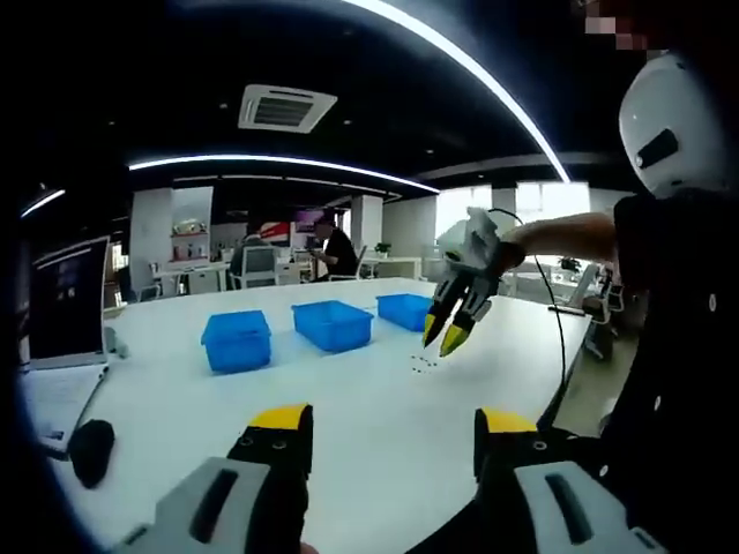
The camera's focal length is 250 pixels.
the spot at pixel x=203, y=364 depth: 318 millimeters.
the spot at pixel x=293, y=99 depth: 1568 millimeters.
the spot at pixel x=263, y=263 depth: 2508 millimeters.
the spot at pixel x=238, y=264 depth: 2411 millimeters.
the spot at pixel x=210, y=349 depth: 297 millimeters.
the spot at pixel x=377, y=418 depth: 249 millimeters.
